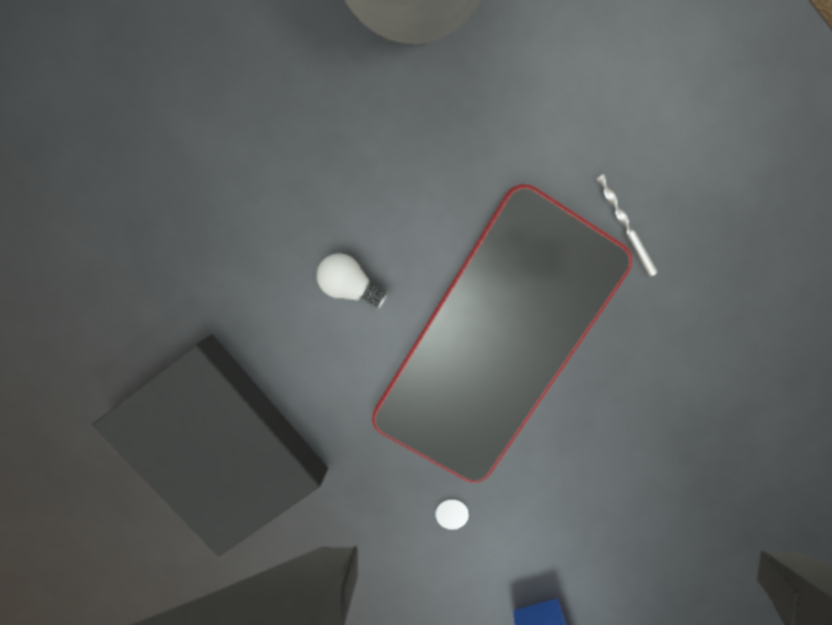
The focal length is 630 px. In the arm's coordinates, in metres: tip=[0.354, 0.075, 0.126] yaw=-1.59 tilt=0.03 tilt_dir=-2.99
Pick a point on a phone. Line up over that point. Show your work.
Phone: at (501, 333)
Spot straight below the gripper: (498, 327)
Error right in the picture ≈ 0.002 m
Error up in the picture ≈ -0.003 m
Picture right, in the arm's axes = (cos(yaw), sin(yaw)) = (cos(-1.59), sin(-1.59)) = (-0.019, -1.000)
Picture up, in the arm's axes = (-sin(yaw), cos(yaw)) = (1.000, -0.019)
Move = error right × picture right + error up × picture up = 0.002 × (-0.019, -1.000) + (-0.003) × (1.000, -0.019) = (-0.003, -0.002) m
New position = tip + move = (0.354, 0.075) + (-0.003, -0.002) = (0.351, 0.073) m
Length of the move = √((-0.003)² + (-0.002)²) = 0.004 m
Lined up already (within 0.02 m)? 0.004 < 0.02, so yes
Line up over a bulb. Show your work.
Bulb: at (347, 281)
Spot straight below the gripper: (498, 327)
Error right in the picture ≈ -0.077 m
Error up in the picture ≈ 0.027 m
Picture right, in the arm's axes = (cos(yaw), sin(yaw)) = (cos(-1.59), sin(-1.59)) = (-0.019, -1.000)
Picture up, in the arm's axes = (-sin(yaw), cos(yaw)) = (1.000, -0.019)
Move = error right × picture right + error up × picture up = -0.077 × (-0.019, -1.000) + 0.027 × (1.000, -0.019) = (0.028, 0.076) m
New position = tip + move = (0.354, 0.075) + (0.028, 0.076) = (0.382, 0.151) m
Length of the move = √(0.028² + 0.076²) = 0.081 m
Lined up already (within 0.02 m)? 0.081 ≥ 0.02, so no
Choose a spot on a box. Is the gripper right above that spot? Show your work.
Box: at (214, 446)
Spot straight below the gripper: (498, 327)
Error right in the picture ≈ -0.151 m
Error up in the picture ≈ -0.063 m
Picture right, in the arm's axes = (cos(yaw), sin(yaw)) = (cos(-1.59), sin(-1.59)) = (-0.019, -1.000)
Picture up, in the arm's axes = (-sin(yaw), cos(yaw)) = (1.000, -0.019)
Move = error right × picture right + error up × picture up = -0.151 × (-0.019, -1.000) + (-0.063) × (1.000, -0.019) = (-0.060, 0.152) m
New position = tip + move = (0.354, 0.075) + (-0.060, 0.152) = (0.294, 0.227) m
Length of the move = √((-0.060)² + 0.152²) = 0.163 m
Lined up (within 0.02 m)? 0.163 ≥ 0.02, so no
